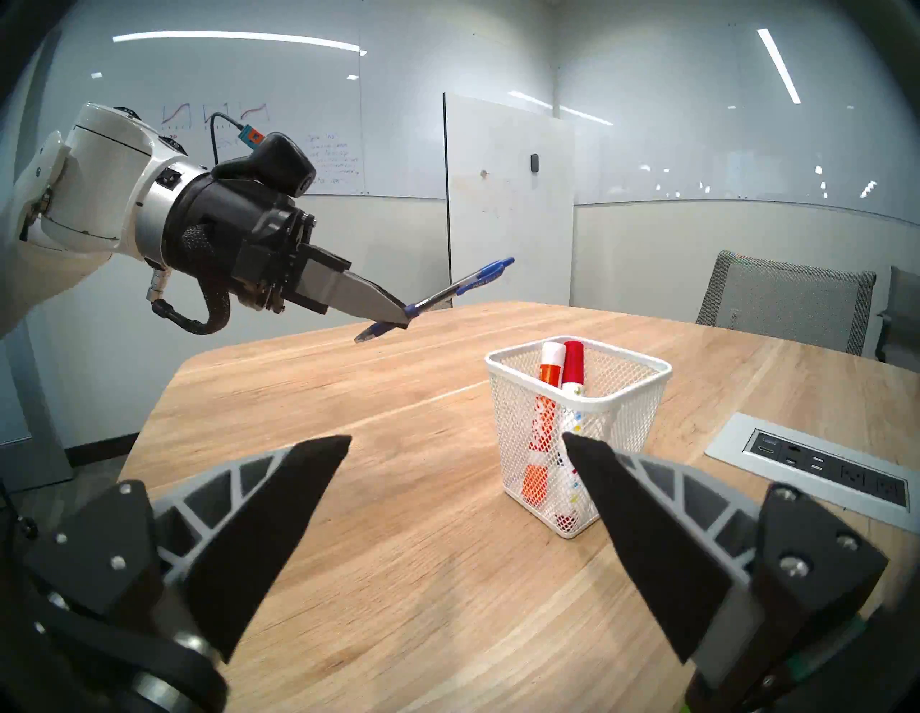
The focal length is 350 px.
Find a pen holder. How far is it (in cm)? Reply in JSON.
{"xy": [532, 471], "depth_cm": 23.0}
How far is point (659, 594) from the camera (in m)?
0.064
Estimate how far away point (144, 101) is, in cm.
121.1
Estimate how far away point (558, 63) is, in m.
2.595
